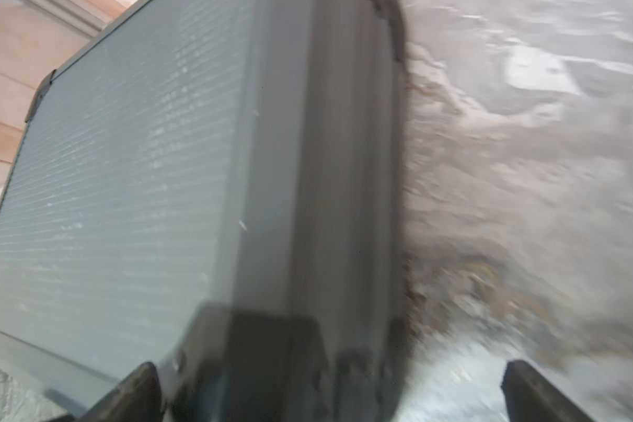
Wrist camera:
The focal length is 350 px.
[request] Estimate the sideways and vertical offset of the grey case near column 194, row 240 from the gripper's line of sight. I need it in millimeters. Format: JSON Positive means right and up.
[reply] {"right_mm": -48, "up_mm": 20}
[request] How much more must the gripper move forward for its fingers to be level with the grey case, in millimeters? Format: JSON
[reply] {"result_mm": 33}
